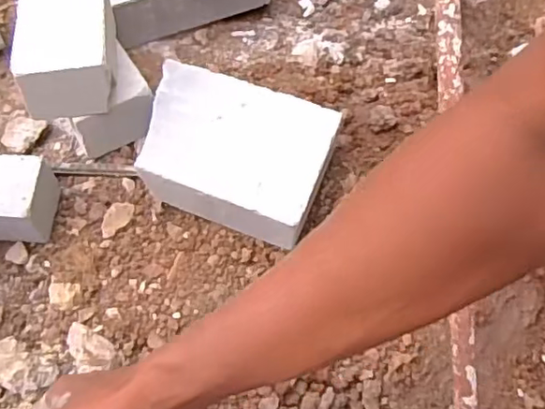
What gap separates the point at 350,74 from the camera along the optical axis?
105.6 cm

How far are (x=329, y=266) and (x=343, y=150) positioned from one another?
0.682m

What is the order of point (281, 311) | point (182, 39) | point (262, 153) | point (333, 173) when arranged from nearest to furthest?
point (281, 311) → point (262, 153) → point (333, 173) → point (182, 39)

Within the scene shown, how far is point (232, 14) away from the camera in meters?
1.087

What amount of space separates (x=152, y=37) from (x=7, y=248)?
456 millimetres

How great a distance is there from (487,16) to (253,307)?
1.265 meters

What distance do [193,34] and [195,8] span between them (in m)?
0.052

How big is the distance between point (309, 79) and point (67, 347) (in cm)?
60.1

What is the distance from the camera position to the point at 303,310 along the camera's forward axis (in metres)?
0.314

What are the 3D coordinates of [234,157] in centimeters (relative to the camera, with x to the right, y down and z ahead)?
(-5.5, -6.7, 84.3)

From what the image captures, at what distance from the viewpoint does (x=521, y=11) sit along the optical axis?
1419mm

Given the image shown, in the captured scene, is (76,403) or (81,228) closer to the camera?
(76,403)

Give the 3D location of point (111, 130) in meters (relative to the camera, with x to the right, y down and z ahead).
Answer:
(-0.248, -0.115, 0.888)

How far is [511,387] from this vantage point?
92.1 cm

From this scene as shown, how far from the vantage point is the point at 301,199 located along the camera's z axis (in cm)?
81.6

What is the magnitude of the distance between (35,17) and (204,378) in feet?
2.154

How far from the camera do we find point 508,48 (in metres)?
1.324

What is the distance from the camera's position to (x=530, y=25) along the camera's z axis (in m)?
1.381

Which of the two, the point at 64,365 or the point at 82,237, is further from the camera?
the point at 82,237

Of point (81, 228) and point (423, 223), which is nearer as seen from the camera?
point (423, 223)

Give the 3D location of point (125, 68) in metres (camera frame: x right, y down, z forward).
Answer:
(-0.226, -0.209, 0.883)

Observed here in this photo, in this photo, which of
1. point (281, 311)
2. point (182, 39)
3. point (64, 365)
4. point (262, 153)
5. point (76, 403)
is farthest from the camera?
point (182, 39)

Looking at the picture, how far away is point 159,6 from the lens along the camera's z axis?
3.279 ft
